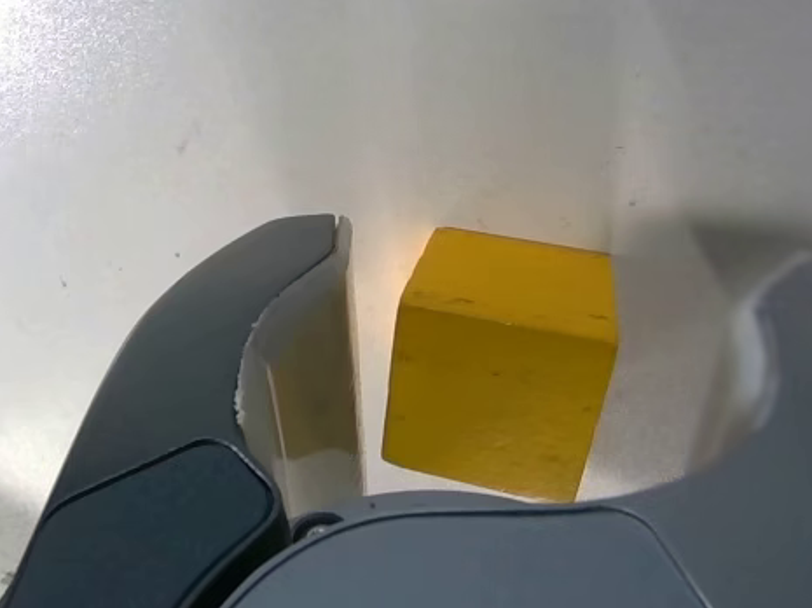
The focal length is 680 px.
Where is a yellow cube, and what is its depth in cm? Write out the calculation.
Position in the image: (507, 322)
Edges: (396, 346), (608, 381)
Span in the image = √((608 − 396)² + (381 − 346)²) = 215 px
Physical span ≈ 3.8 cm
Distance from the camera = focal length × physical span / span in the image = 680 × 3.8 / 215 = 12.0 cm
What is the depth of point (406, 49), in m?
0.15
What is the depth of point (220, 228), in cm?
18.2
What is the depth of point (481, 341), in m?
0.12
